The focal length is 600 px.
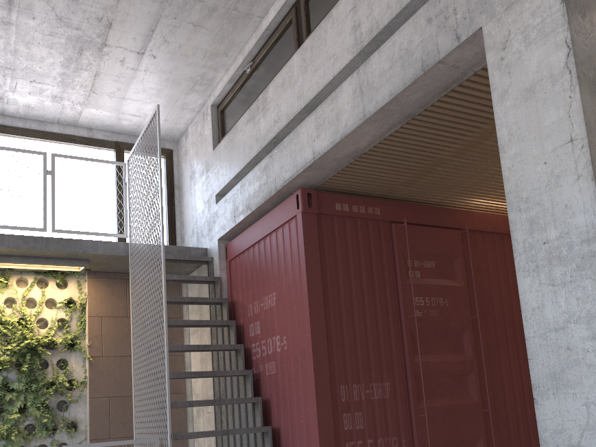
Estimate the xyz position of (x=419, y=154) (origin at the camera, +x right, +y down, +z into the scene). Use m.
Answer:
(1.06, -0.59, 5.37)

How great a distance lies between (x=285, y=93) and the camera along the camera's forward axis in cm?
591

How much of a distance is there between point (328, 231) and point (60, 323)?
379 centimetres

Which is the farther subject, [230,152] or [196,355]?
[196,355]

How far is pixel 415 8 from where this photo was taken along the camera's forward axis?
440cm

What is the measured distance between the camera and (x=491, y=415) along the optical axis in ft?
19.0

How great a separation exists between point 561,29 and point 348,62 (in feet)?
6.66

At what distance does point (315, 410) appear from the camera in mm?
5103

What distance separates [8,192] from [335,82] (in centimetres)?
466

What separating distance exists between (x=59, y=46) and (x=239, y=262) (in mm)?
2960

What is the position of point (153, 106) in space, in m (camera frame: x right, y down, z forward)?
(-1.84, -1.47, 7.97)

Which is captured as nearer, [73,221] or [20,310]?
[20,310]

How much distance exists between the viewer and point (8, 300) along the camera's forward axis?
736 centimetres

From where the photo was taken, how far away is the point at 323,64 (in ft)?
17.4

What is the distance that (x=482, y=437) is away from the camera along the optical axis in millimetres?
5835

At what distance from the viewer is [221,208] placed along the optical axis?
7.22m

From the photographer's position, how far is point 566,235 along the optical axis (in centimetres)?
297

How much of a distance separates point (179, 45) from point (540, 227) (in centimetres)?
487

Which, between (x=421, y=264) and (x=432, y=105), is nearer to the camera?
(x=432, y=105)

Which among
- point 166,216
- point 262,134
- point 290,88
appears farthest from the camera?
point 166,216

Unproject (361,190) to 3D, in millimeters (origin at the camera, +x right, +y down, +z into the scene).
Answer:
(624, -314, 6062)

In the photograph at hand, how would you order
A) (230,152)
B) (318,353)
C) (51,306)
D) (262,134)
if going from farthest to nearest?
(51,306)
(230,152)
(262,134)
(318,353)

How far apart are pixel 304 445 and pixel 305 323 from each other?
3.64 ft
